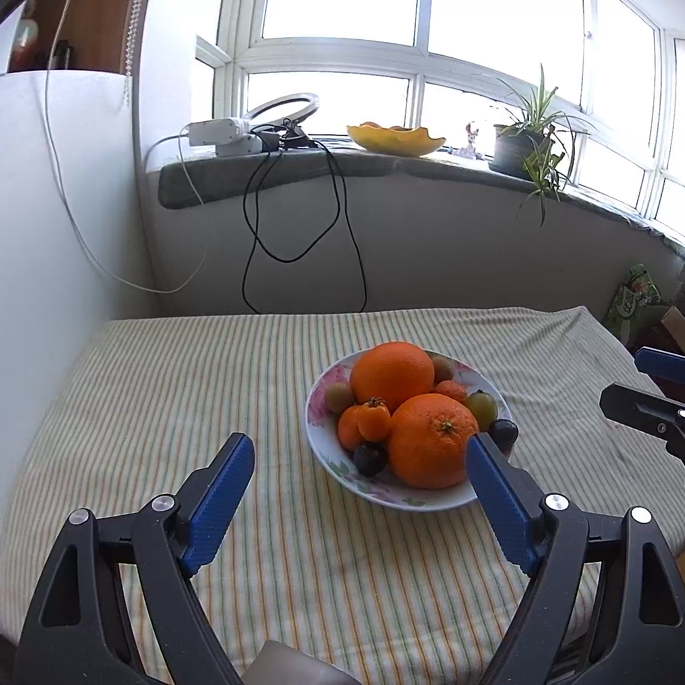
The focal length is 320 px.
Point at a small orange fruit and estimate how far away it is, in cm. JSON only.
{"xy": [373, 417], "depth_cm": 21.8}
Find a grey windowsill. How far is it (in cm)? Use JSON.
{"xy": [218, 177], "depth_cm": 45.2}
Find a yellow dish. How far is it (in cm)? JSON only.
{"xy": [399, 141], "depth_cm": 47.9}
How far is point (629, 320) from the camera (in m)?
0.679
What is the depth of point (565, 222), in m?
0.579
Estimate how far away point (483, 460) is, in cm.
9.4
